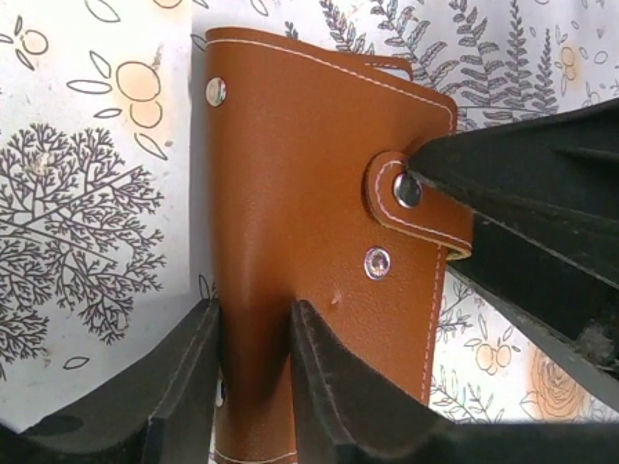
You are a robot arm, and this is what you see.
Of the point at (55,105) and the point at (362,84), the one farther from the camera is the point at (362,84).
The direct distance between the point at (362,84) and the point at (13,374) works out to 11.0 centimeters.
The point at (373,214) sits 16.0 centimeters from the camera.
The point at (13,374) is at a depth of 12.3 centimeters.
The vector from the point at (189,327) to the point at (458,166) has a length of 8.0 centimeters.
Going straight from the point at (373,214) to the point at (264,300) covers 3.9 centimeters.
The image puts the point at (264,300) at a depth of 14.3 centimeters.
